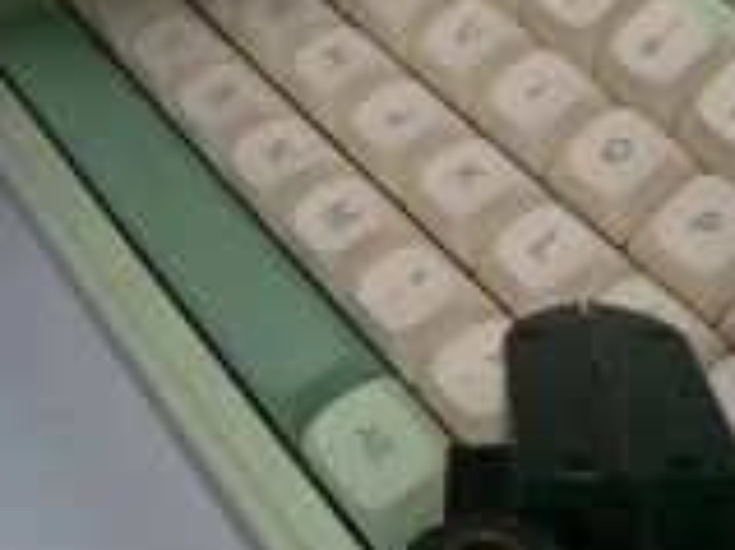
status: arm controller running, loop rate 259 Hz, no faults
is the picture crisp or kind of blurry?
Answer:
it's kind of blurry and low-res, though most of the letters can still be read.
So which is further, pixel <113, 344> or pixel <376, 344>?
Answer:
pixel <113, 344>
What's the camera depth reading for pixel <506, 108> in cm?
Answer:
16.4
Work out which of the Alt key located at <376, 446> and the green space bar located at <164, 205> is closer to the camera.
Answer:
Alt key
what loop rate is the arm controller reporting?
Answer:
the arm controller is reporting a loop rate of 259 Hz.
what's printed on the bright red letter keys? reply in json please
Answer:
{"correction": "the letter keys are cream or beige, not bright red", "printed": "dark letters such as K, L, O and P"}
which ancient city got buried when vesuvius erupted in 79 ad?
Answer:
pompeii (herculaneum too)
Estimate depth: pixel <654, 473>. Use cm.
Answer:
7.4
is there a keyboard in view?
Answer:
yes, a keyboard fills most of the view.
